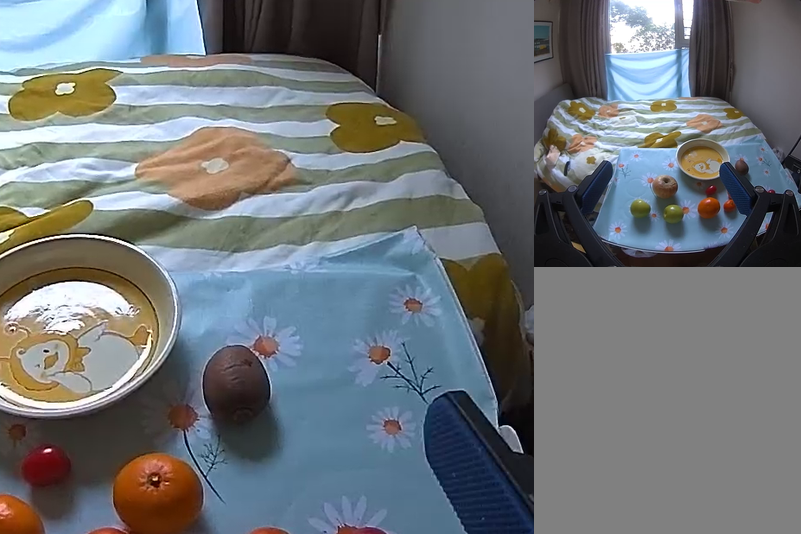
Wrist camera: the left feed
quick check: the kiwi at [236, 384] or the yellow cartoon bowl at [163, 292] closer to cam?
the kiwi

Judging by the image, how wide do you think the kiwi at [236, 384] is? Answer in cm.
5.2cm

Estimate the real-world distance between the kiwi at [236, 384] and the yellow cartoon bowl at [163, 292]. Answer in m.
0.118m

